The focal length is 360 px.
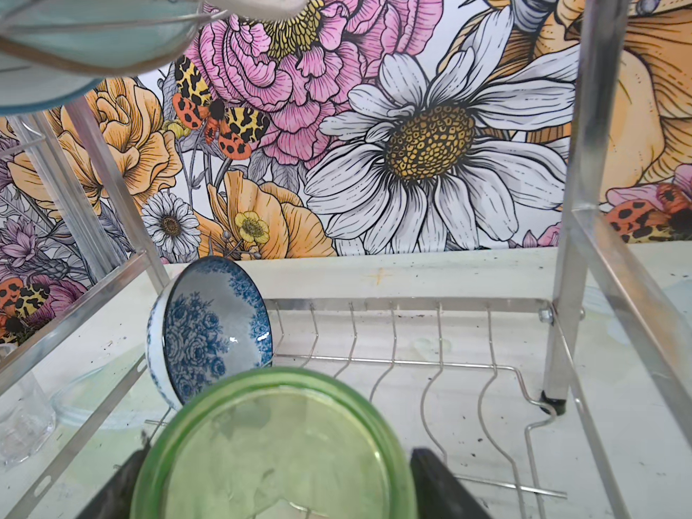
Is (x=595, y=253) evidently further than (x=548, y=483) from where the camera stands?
No

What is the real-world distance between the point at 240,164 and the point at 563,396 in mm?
455

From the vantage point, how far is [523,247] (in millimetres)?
510

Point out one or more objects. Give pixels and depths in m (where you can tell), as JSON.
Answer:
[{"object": "green tumbler", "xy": [274, 459]}, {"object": "blue-and-white bowl", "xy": [211, 332], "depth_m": 0.293}]

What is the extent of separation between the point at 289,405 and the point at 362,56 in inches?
16.78

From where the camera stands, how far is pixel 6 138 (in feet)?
1.667

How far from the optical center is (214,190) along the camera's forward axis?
55.6 cm

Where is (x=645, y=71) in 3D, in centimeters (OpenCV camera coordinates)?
(27.7, -16.8, 40.1)

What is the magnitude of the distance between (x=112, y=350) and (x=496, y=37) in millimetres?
564

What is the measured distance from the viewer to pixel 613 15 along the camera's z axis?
0.569ft

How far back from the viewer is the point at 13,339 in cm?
50.5

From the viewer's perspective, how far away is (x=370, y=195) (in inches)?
20.09

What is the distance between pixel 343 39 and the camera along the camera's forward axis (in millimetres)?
423

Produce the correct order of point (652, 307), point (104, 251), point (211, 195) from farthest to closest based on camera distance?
point (104, 251) → point (211, 195) → point (652, 307)

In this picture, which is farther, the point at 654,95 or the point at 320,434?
the point at 654,95

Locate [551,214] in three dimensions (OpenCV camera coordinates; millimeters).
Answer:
(240, -50, 483)

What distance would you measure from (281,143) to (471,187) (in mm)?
255

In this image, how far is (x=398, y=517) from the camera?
0.071 metres
